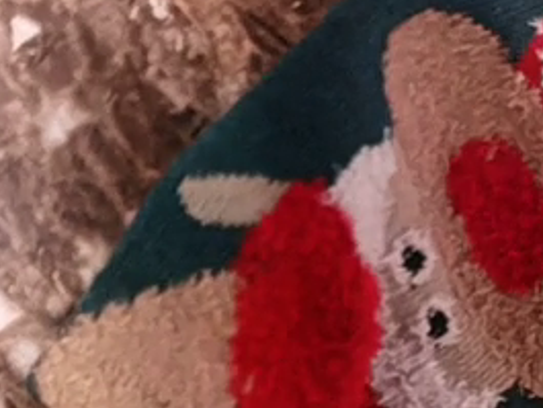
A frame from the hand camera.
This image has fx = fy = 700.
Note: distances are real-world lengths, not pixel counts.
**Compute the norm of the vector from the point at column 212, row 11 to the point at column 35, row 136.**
about 2.5cm

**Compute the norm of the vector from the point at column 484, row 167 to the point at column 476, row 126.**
about 0.5cm

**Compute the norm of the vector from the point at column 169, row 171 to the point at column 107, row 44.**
about 1.7cm

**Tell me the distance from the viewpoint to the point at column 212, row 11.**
about 8.1cm

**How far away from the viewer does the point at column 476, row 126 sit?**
about 8.2cm

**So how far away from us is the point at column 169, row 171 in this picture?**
about 8.3cm

